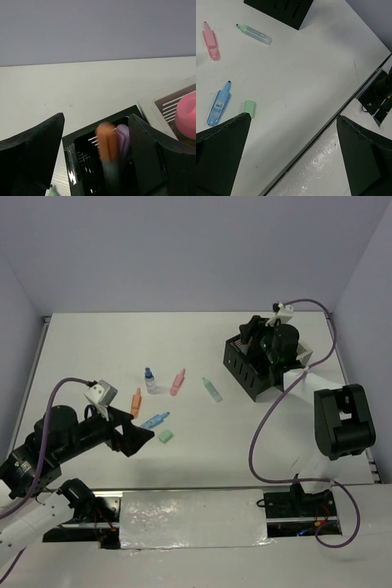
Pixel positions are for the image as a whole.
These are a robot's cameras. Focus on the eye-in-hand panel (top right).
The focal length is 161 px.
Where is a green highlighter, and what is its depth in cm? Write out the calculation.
Position in the image: (254, 34)
Endpoints: (236, 24), (271, 42)
Apparent size = √((271 − 236)² + (42 − 24)²) = 39 px
Real size ≈ 10.7 cm
Distance from the camera = focal length × real size ÷ apparent size = 161 × 10.7 ÷ 39 = 44.2 cm
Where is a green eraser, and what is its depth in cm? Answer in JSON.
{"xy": [250, 108], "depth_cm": 37.5}
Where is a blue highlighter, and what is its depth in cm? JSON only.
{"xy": [219, 108], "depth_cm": 35.0}
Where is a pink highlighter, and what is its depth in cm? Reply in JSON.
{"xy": [210, 41], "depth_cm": 39.7}
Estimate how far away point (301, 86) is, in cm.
46.3
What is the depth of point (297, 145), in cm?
40.2
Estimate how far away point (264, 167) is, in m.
0.358
